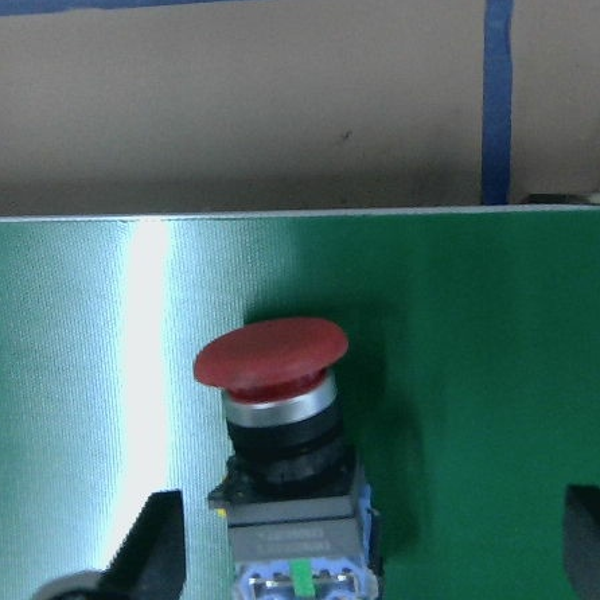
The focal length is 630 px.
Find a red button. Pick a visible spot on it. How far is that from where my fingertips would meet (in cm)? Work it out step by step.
Where the fingertips would meet: at (370, 502), depth ≈ 16.0 cm
Red button: at (269, 361), depth ≈ 15.0 cm
Forward = object depth - fingertip depth = 15.0 - 16.0 = -1.0 cm
Right of the fingertips ≈ -2.5 cm
Down from the fingertips ≈ -3.7 cm
Total distance = √(forward² + right² + down²) = √((-1.0)² + (-2.5)² + (-3.7)²) = 4.6 cm
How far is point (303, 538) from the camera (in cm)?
15.1
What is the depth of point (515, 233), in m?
0.165
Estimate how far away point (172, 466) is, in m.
0.188
